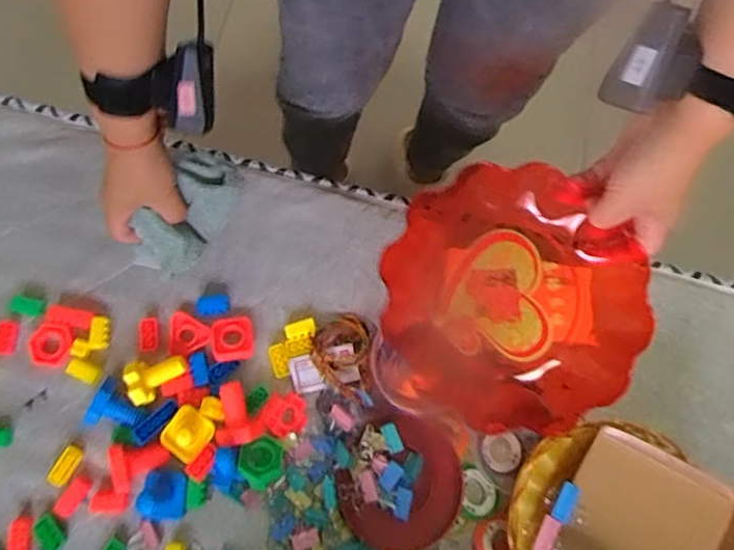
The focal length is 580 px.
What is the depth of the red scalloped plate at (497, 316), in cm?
48.9
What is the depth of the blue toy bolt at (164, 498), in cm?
54.3
